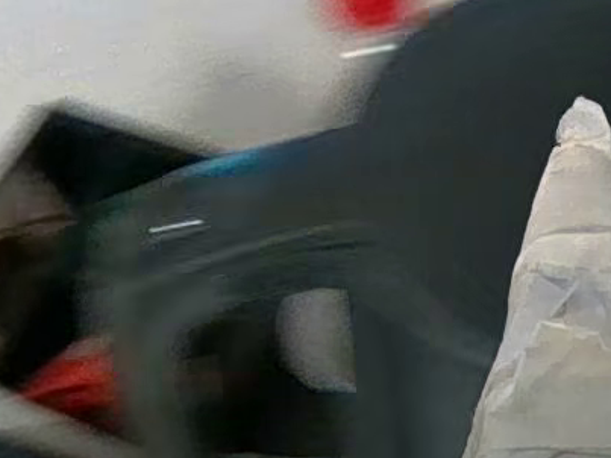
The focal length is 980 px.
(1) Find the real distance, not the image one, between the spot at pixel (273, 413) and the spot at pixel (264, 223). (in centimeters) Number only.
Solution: 25.6
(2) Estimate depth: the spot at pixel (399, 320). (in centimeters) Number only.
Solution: 20.1
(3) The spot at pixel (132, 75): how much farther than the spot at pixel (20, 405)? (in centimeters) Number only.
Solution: 20.2
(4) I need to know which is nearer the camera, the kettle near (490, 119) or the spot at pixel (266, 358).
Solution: kettle near (490, 119)
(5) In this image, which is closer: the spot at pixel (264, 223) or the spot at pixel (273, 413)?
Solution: spot at pixel (264, 223)
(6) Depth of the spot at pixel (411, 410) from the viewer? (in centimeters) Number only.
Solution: 21.4
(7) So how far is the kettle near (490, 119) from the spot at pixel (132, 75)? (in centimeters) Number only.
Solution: 42.3
